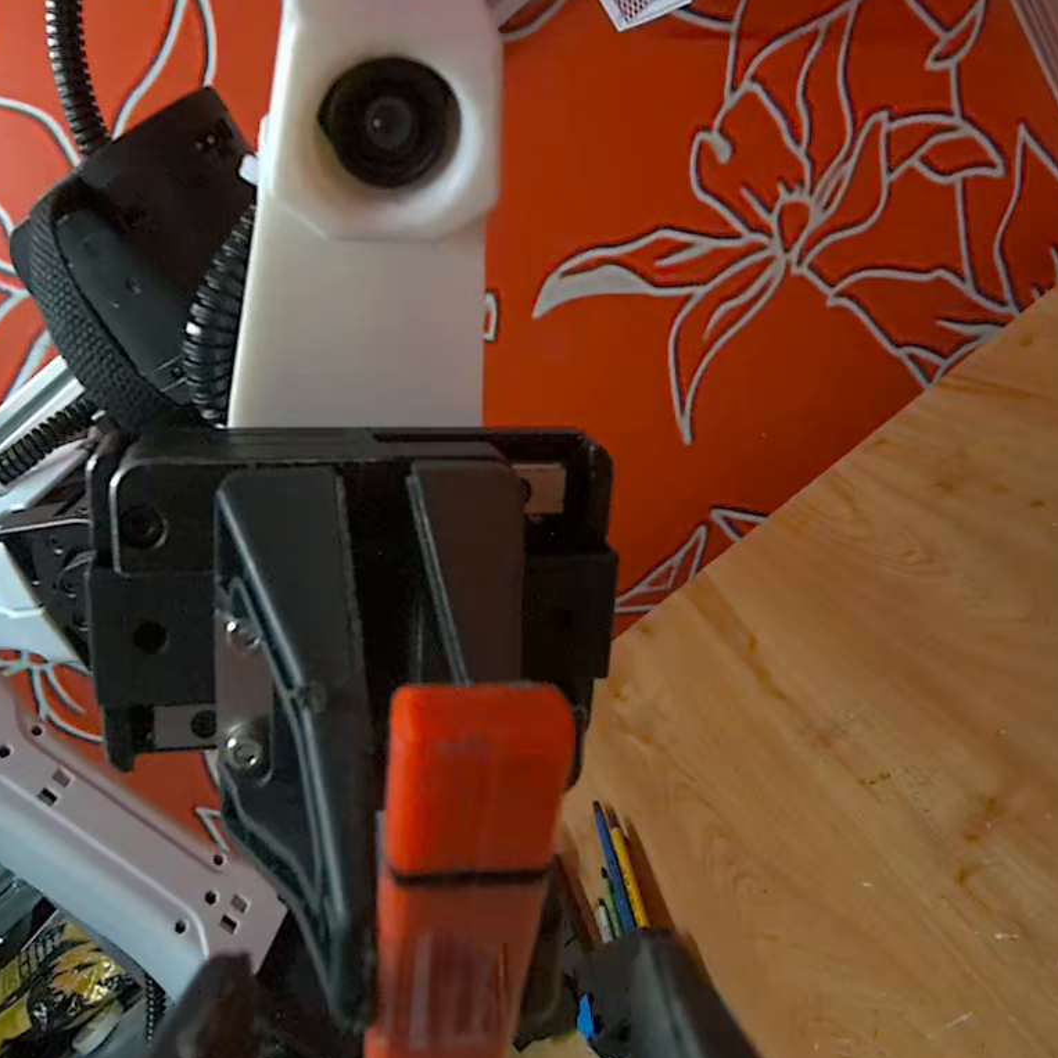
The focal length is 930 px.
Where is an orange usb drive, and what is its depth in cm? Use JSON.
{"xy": [480, 739], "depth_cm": 11.8}
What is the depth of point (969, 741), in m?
0.479
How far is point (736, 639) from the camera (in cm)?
66.2
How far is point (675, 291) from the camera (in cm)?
75.5
